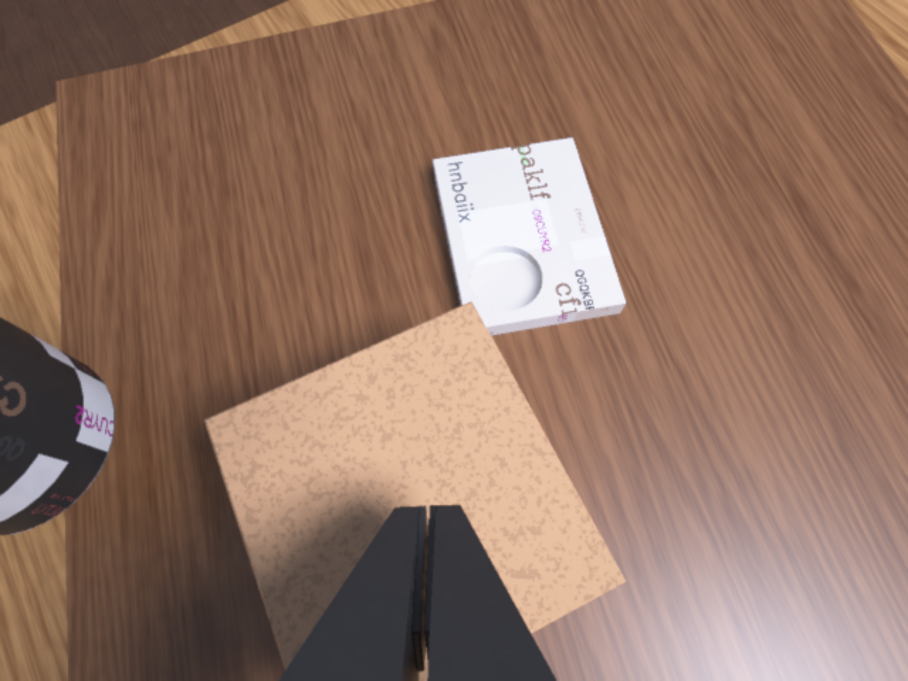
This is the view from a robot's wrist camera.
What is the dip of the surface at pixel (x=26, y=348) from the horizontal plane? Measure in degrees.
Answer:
89
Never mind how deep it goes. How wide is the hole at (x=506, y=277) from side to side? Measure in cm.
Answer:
3
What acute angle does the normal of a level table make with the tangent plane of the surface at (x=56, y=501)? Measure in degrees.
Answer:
0
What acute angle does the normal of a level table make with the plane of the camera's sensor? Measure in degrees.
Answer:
68
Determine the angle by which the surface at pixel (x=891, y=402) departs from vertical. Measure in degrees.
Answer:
90
